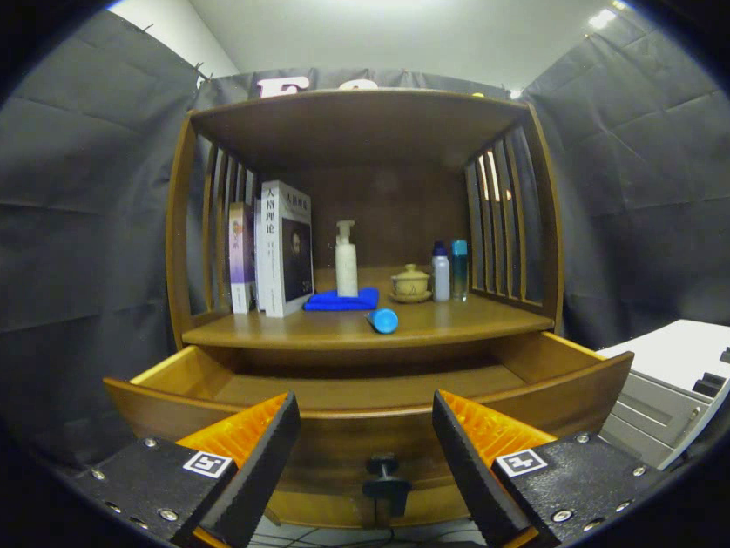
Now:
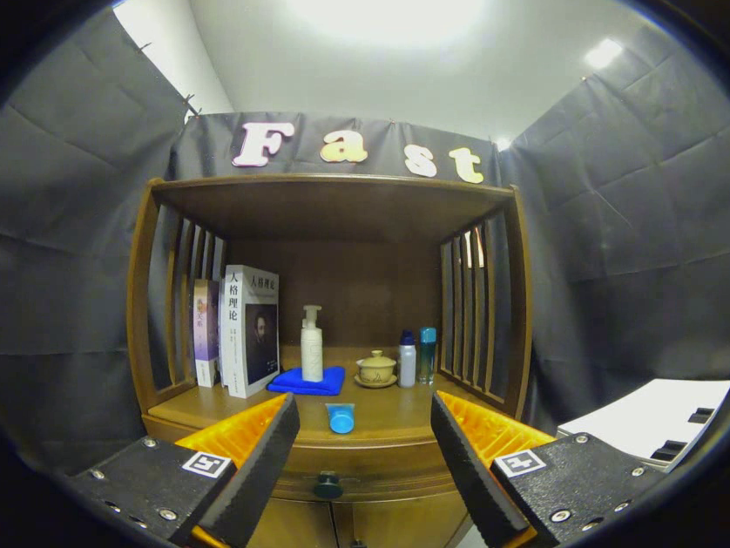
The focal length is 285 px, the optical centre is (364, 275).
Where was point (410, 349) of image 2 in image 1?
[443, 260]
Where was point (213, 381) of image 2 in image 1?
[249, 306]
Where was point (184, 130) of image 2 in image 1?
[198, 93]
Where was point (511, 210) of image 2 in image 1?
[530, 125]
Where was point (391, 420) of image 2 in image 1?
[432, 321]
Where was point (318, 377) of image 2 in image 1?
[353, 294]
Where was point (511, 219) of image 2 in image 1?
[531, 134]
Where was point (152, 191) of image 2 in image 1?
[190, 120]
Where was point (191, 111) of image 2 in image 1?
[201, 77]
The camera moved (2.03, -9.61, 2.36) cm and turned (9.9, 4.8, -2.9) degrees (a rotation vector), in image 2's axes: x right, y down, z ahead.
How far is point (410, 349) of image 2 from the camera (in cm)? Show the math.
Same point in image 1: (443, 260)
Lens distortion: too large to triangulate
Depth by eye ≈ 54.6 cm
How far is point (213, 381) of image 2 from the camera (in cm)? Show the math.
Same point in image 1: (249, 306)
Lens distortion: too large to triangulate
Depth by eye ≈ 46.4 cm
